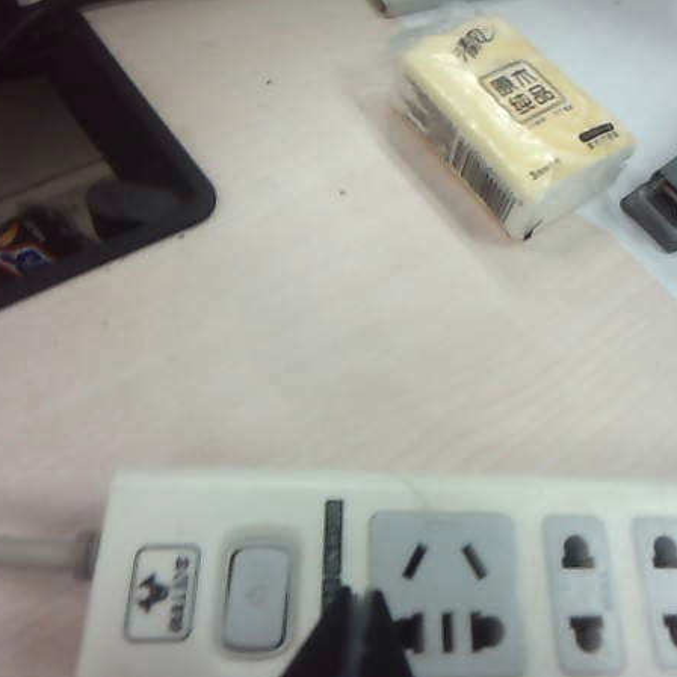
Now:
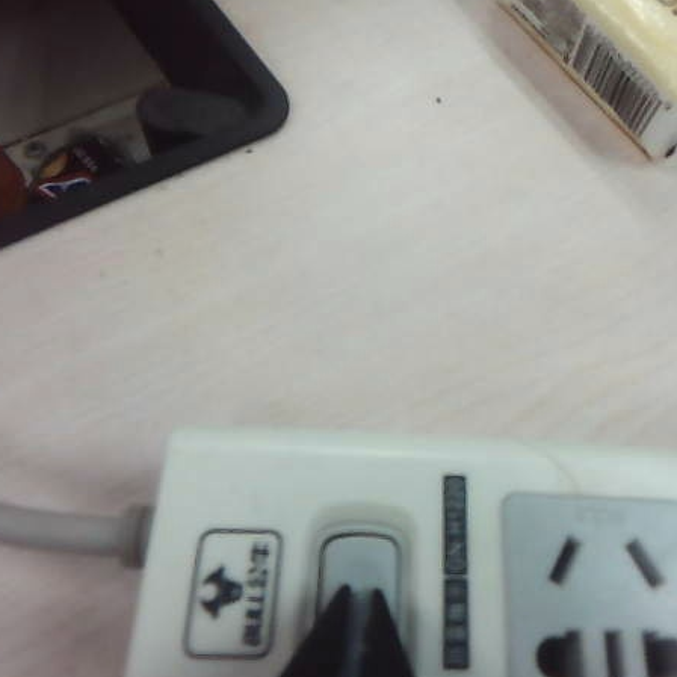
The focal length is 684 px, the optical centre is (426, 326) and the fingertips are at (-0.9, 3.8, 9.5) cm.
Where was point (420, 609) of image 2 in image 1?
[303, 602]
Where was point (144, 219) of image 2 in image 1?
[92, 296]
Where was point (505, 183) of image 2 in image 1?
[395, 261]
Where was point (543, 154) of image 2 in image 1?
[427, 237]
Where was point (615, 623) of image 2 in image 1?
[450, 606]
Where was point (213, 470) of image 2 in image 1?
[148, 501]
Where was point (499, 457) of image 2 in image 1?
[369, 484]
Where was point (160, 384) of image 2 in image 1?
[105, 433]
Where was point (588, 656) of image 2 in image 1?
[429, 631]
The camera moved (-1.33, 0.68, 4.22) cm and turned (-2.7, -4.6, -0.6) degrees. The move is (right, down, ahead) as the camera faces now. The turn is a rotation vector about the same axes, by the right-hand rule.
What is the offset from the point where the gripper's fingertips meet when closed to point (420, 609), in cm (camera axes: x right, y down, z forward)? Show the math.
Same point in image 1: (303, 602)
Lens distortion: small
Without the rotation = (303, 602) rotated by (2.7, 4.6, 0.6) degrees = (358, 561)
Shift in x = 358 − 420 = -62 px
Pixels from centre = 358 − 426 = -68 px
Depth = (focal length × move right − pixels from centre × move ahead) ÷ shift = (684 × (-1.33) − (-68) × 4.22) ÷ (-62) = (-909.72 − (-286.96)) ÷ (-62) = -622.76 ÷ (-62) = 10.0 cm
Right of the camera = (x − centre x) × depth ÷ focal length = (420 − 426) × 10.0 ÷ 684 = -0.1 cm
Down from the camera = (y − centre y) × depth ÷ focal length = (609 − 326) × 10.0 ÷ 684 = 4.1 cm
From the fingertips = (right, down, depth) − fingertips = (-0.1, 4.1, 10.0) − (-0.9, 3.8, 9.5) = (0.8, 0.3, 0.5) cm
Would closing now pinch that exact spot? yes
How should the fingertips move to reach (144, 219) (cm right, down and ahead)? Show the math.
Same point in image 1: (92, 296)
Lens distortion: small
Without the rotation = (92, 296) rotated by (2.7, 4.6, 0.6) degrees = (157, 262)
Shift in y = 262 − 219 = 43 px
Pixels from centre = 262 − 326 = -64 px
Depth = (focal length × move down − pixels from centre × move ahead) ÷ shift = (684 × 0.68 − (-64) × 4.22) ÷ 43 = (465.12 − (-270.08)) ÷ 43 = 735.2 ÷ 43 = 17.1 cm
Right of the camera = (x − centre x) × depth ÷ focal length = (144 − 426) × 17.1 ÷ 684 = -7.1 cm
Down from the camera = (y − centre y) × depth ÷ focal length = (219 − 326) × 17.1 ÷ 684 = -2.7 cm
From the fingertips = (right, down, depth) − fingertips = (-7.1, -2.7, 17.1) − (-0.9, 3.8, 9.5) = (-6.2, -6.5, 7.6) cm
Would closing now pinch that exact spot? no
